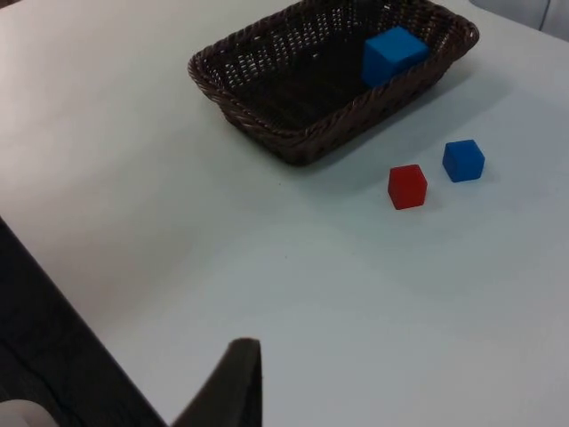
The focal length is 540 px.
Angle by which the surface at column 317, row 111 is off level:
0°
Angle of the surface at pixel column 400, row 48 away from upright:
87°
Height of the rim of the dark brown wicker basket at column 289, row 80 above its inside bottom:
57 mm
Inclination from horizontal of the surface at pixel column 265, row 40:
74°
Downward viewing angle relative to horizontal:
47°
